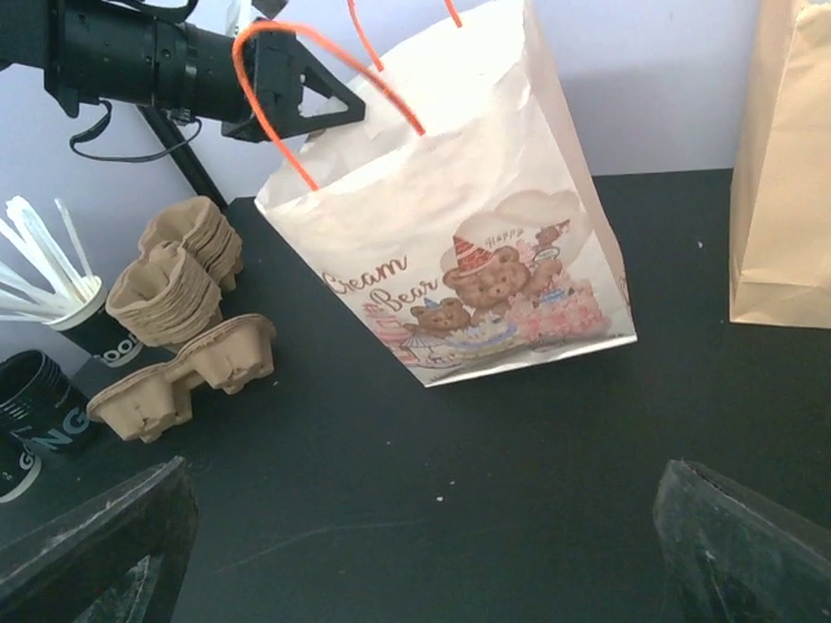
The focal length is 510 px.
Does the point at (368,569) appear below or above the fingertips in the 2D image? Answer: Below.
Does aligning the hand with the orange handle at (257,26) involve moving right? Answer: No.
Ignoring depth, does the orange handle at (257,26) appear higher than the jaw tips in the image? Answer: Yes.
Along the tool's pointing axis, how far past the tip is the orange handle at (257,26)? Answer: 28.9 cm.
